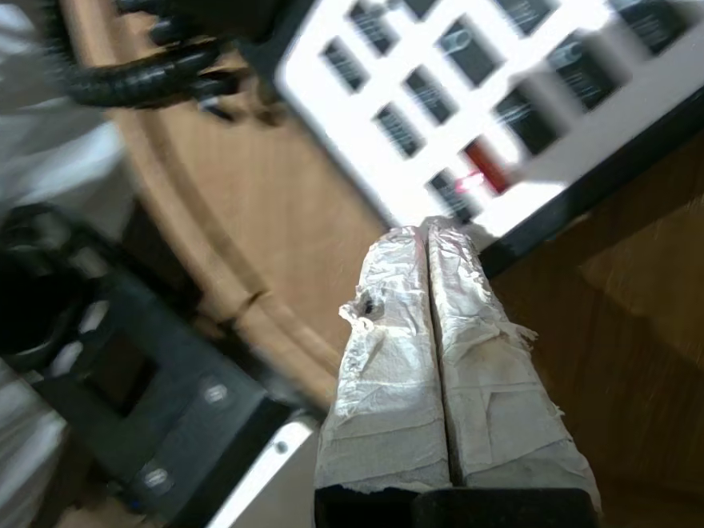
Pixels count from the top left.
The front-to-back separation from pixel (450,310) back to pixel (327,32) is 0.04 m.
From the lens, pixel (421,59) is about 0.12 m away.
The estimated distance from pixel (421,59) to pixel (450,310) is 0.06 m.
The z-distance from the camera to pixel (479,102) is 0.12 m.
The distance between the lens and pixel (406,264) is 0.10 m.
Pixel (479,102) and pixel (226,422) sit about 0.36 m from each other.
Of pixel (382,480) and pixel (226,422), the lower depth value goes to pixel (382,480).
